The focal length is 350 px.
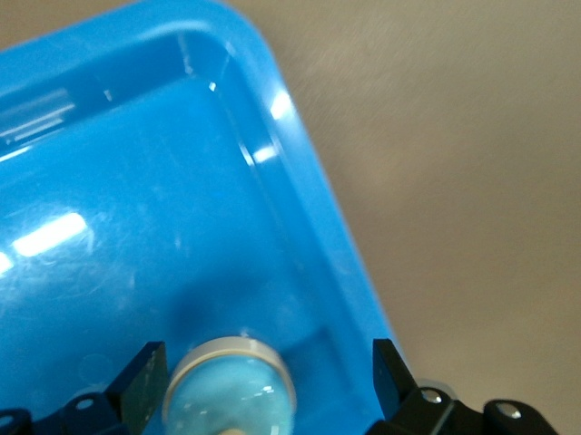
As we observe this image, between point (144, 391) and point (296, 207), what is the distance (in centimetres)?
9.2

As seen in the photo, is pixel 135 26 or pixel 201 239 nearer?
pixel 135 26

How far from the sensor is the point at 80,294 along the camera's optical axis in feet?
0.540

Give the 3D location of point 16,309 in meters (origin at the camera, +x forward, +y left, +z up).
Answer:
(0.160, 0.127, -0.042)

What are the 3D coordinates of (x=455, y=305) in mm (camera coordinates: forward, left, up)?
(204, -95, -51)

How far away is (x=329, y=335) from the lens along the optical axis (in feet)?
0.610

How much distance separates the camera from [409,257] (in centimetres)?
19.5

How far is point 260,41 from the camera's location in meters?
0.138

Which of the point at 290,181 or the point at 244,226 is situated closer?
the point at 290,181

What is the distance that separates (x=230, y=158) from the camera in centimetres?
17.0

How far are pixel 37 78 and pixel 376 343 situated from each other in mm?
165

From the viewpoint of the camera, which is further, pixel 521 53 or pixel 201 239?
pixel 521 53

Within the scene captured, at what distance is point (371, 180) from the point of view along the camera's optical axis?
0.613ft

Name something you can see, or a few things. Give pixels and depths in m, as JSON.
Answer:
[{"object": "tray", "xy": [137, 236], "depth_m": 0.166}, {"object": "blue bell", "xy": [231, 391], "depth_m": 0.146}]

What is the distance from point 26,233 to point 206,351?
0.321 feet

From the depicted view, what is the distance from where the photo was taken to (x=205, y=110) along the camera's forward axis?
0.544 feet

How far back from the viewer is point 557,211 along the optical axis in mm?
208

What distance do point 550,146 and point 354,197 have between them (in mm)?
123
